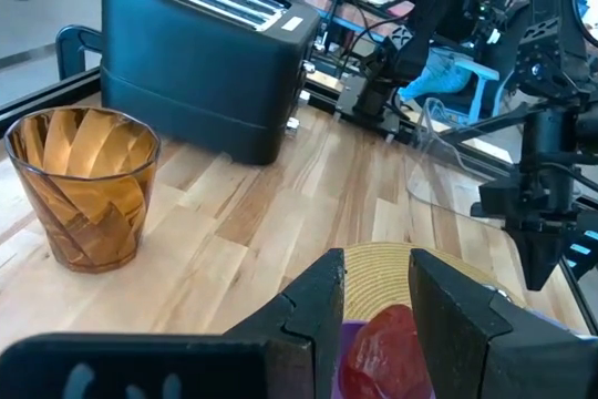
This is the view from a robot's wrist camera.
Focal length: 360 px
I want to know how far the amber cup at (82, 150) is from the camera. Measure in mm.
293 millimeters

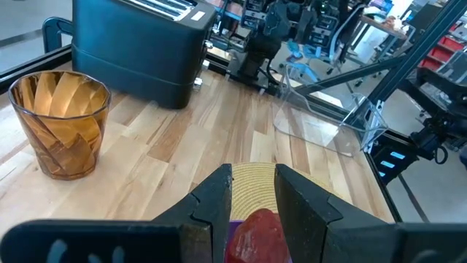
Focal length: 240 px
I want to know how far the amber cup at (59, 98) is from the camera. Measure in mm.
293 millimeters

